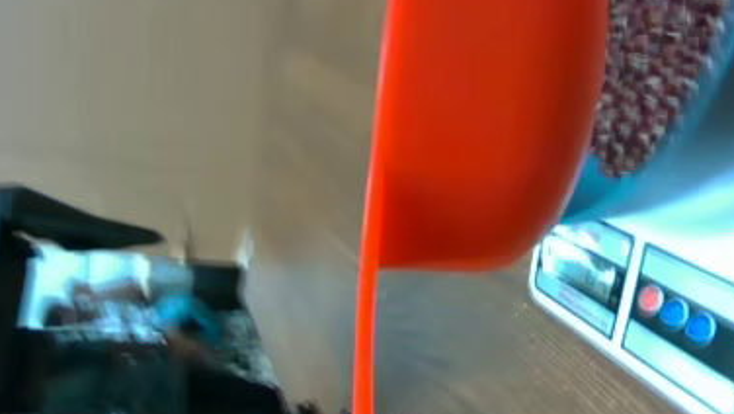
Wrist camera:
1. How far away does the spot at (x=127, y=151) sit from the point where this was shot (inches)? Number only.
36.9
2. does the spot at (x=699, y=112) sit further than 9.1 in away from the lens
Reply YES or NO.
NO.
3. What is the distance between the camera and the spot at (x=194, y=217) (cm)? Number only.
101.8
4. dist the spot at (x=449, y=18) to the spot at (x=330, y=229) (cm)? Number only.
65.2
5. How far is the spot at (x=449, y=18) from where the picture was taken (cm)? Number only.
9.0
